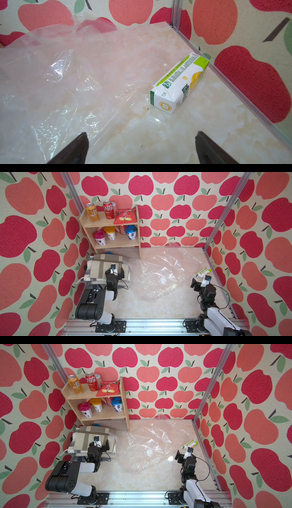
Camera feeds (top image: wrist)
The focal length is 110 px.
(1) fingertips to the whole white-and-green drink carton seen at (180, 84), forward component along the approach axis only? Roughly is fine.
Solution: roughly 4 in
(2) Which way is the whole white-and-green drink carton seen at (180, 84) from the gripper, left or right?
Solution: right
